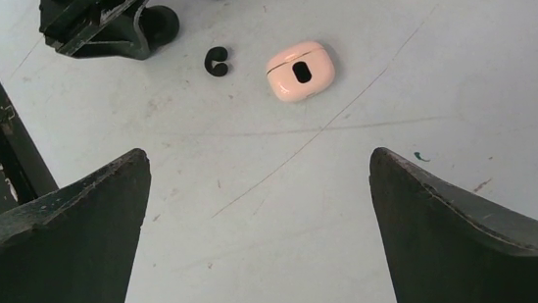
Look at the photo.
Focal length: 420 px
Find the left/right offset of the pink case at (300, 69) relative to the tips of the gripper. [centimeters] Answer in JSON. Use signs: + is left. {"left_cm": -3.5}
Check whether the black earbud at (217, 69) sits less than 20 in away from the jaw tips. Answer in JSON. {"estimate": true}
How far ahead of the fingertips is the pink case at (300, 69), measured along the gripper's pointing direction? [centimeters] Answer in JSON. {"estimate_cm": 16.4}
